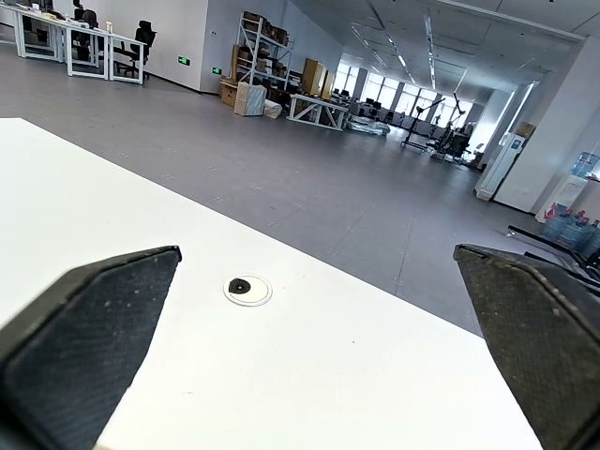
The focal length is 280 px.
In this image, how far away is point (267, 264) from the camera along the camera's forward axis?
0.42m

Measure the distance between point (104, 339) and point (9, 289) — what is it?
32.5cm

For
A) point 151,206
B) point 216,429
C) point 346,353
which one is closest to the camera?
point 216,429

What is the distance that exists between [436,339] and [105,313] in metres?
0.40

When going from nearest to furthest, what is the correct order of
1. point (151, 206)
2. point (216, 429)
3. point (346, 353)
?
point (216, 429) → point (346, 353) → point (151, 206)

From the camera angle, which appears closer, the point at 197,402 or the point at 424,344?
the point at 197,402

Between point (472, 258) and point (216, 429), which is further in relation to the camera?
point (216, 429)

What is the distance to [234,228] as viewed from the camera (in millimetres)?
478

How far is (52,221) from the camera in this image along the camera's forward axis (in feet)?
1.23

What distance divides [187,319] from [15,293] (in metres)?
0.16

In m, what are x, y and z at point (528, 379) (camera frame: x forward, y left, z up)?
(0.066, -0.051, -0.033)

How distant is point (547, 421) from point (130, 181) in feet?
2.02

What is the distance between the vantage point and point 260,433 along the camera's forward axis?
229mm

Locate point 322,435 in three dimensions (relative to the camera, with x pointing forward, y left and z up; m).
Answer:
(0.240, -0.009, -0.166)

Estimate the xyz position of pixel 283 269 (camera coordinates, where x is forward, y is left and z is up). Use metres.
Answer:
(0.418, 0.040, -0.046)

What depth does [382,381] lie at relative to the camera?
0.991 ft

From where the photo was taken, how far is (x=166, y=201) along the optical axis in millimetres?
495

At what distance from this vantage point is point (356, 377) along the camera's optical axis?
0.975ft

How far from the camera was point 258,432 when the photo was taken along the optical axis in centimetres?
23.0

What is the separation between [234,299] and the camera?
340 mm

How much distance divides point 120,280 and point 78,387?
0.02 meters

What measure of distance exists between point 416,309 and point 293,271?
0.19 metres
